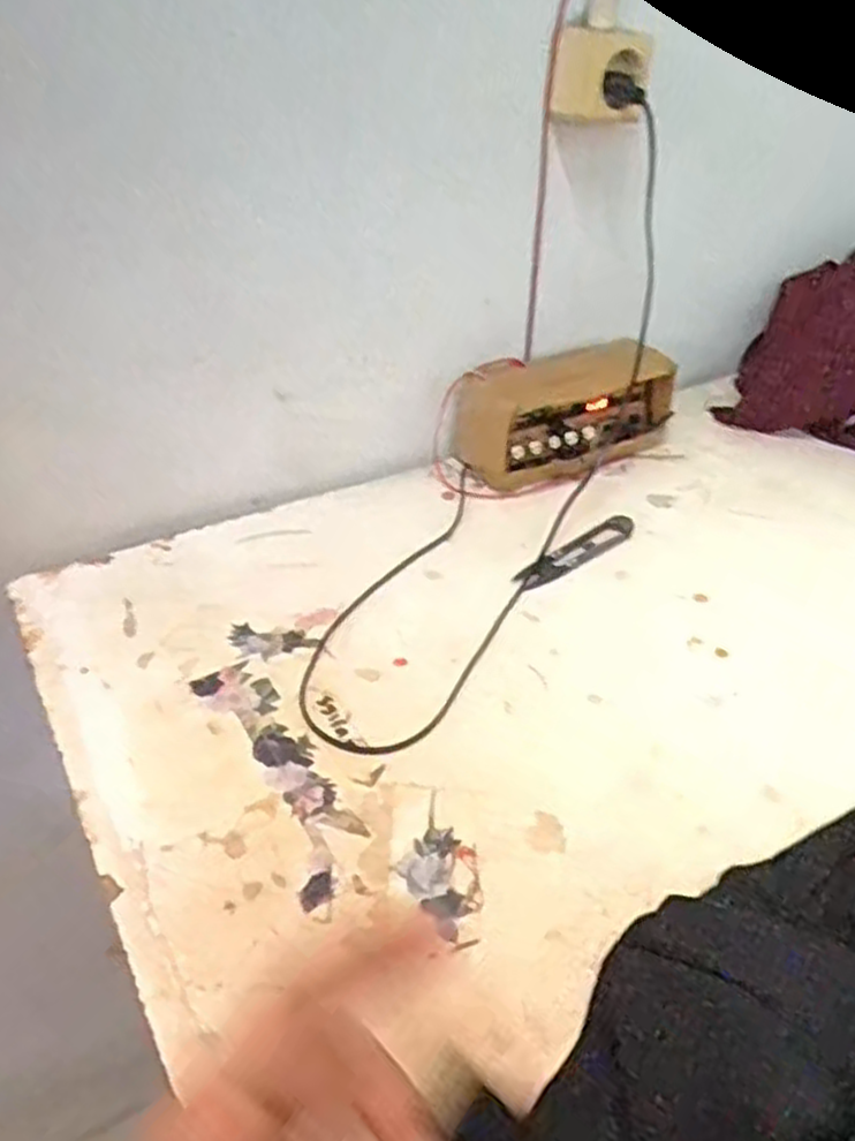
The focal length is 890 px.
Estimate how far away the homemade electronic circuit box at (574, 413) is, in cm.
76.5
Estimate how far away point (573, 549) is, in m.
0.658
